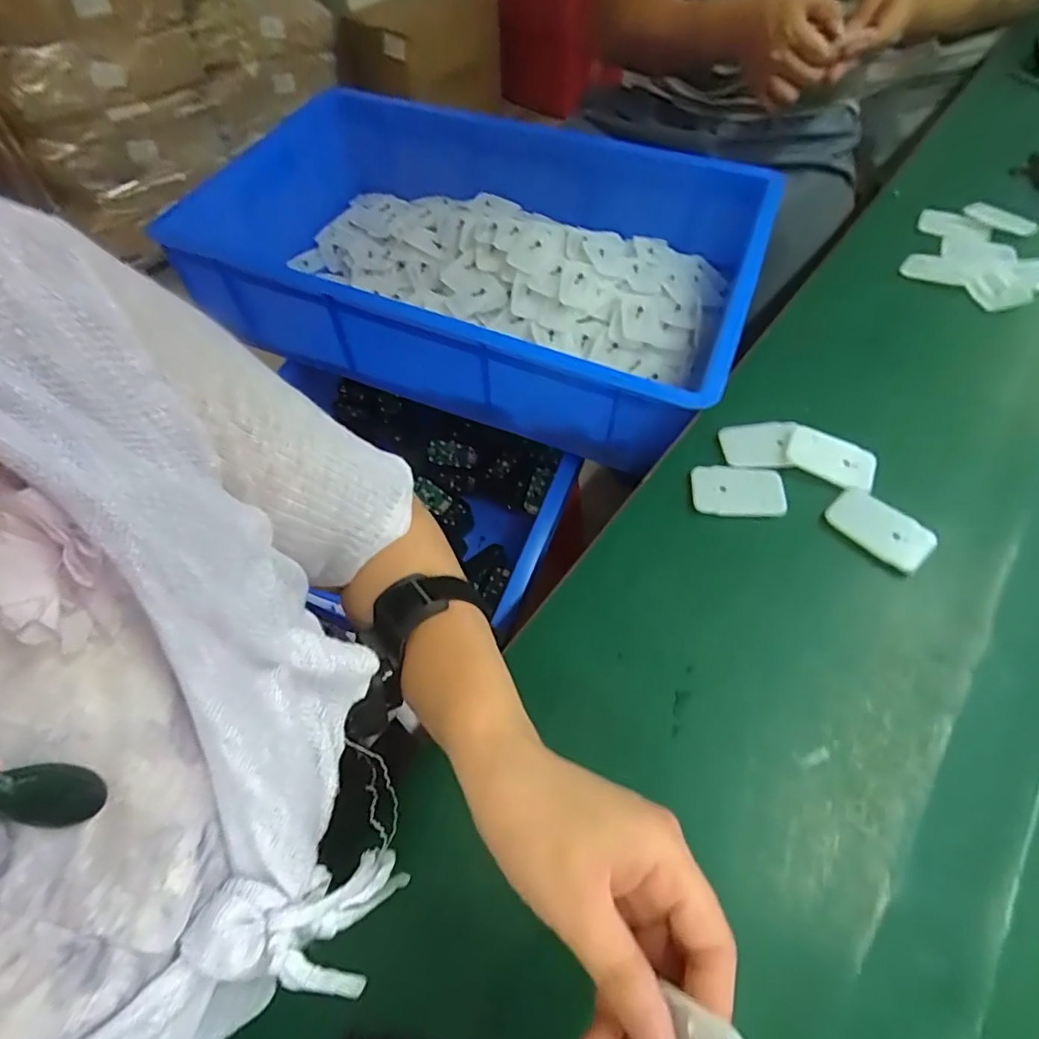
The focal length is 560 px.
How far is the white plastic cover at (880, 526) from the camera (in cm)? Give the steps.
Endpoints: (833, 500), (927, 559)
Physical size ≈ 8.1 cm
Size in pixels = sqrt((927 - 833)^2 + (559 - 500)^2) = 111 px
Distance from the camera = focal length * physical size / size in pixels = 560 * 8.1 / 111 = 40.9 cm
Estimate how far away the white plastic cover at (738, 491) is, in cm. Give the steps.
Endpoints: (690, 491), (785, 493)
Physical size ≈ 7.5 cm
Size in pixels = sqrt((785 - 690)^2 + (493 - 491)^2) = 95 px
Distance from the camera = focal length * physical size / size in pixels = 560 * 7.5 / 95 = 44.2 cm
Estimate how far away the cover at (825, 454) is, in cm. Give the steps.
Endpoints: (786, 442), (874, 477)
Physical size ≈ 7.6 cm
Size in pixels = sqrt((874 - 786)^2 + (477 - 442)^2) = 95 px
Distance from the camera = focal length * physical size / size in pixels = 560 * 7.6 / 95 = 44.8 cm
